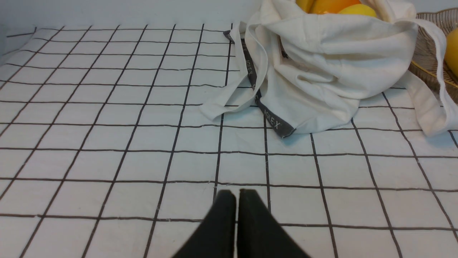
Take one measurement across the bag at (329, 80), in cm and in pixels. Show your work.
Actual size ≈ 11.8 cm
Opposite edges: (329, 14), (329, 128)
Size in the image = 128 − 14 = 114 px
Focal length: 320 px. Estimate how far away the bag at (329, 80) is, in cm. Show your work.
Depth = focal length × actual size / size in the image = 320 × 11.8 / 114 = 33.1 cm
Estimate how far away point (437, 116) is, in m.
0.320
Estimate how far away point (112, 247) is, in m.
0.251
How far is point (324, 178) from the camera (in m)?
0.300
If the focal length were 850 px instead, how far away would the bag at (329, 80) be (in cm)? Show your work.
Depth = focal length × actual size / size in the image = 850 × 11.8 / 114 = 88.0 cm
